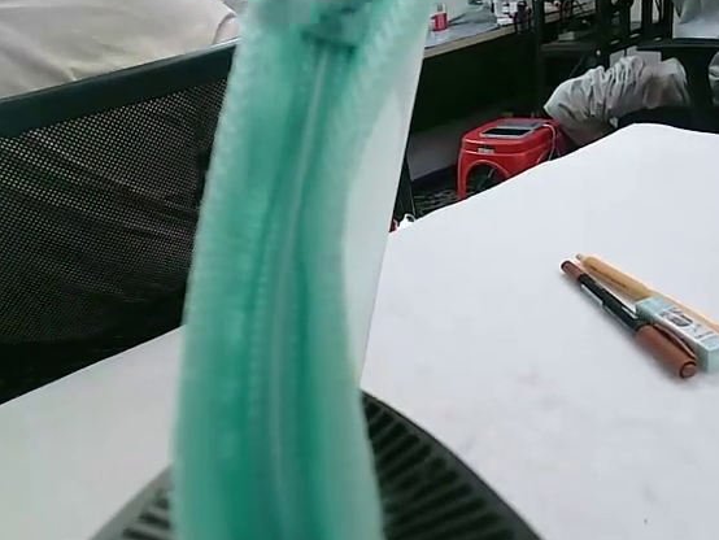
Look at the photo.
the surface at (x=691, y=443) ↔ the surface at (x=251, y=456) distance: 22 centimetres
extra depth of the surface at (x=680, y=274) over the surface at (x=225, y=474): 25 centimetres
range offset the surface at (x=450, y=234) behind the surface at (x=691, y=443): 22 centimetres
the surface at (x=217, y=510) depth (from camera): 11 centimetres
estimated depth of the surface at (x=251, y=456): 11 centimetres
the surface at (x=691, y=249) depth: 37 centimetres
